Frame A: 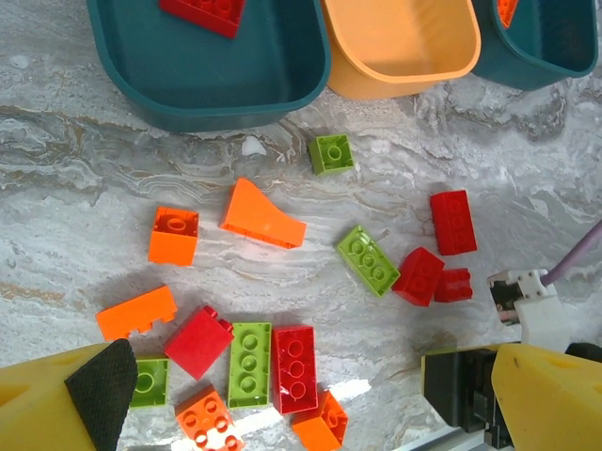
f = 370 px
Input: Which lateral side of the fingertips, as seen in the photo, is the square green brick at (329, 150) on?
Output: right
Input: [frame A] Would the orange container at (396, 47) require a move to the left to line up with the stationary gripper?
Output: yes
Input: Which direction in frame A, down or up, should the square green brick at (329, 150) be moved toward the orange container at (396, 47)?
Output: up
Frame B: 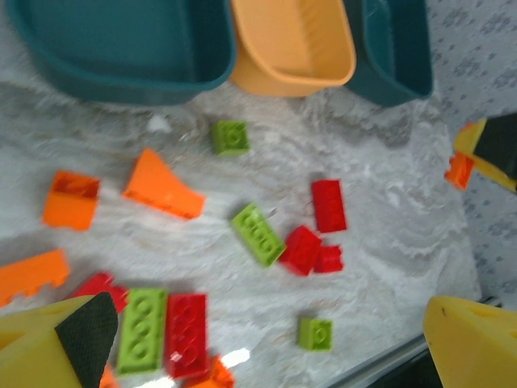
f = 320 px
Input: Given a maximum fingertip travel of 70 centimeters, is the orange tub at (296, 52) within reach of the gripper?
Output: yes
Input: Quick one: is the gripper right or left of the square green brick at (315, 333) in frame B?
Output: left
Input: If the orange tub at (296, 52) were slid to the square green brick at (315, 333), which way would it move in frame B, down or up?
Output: down
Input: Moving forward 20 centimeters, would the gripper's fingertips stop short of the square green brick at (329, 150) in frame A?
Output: yes
